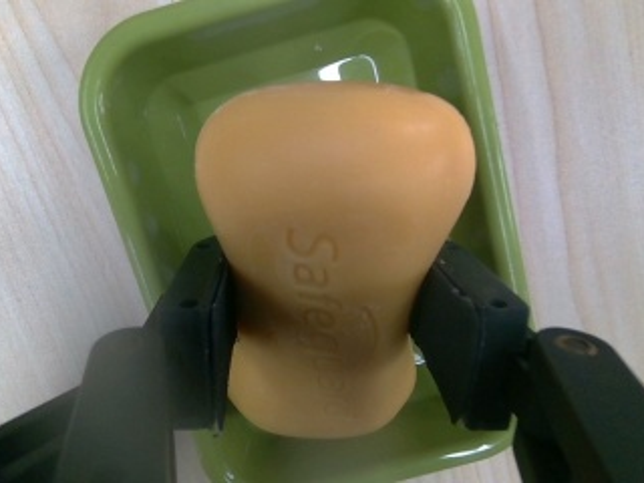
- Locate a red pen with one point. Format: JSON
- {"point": null}
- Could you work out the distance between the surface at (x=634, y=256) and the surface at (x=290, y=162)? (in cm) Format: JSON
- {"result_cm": 13.8}
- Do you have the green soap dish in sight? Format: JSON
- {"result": true}
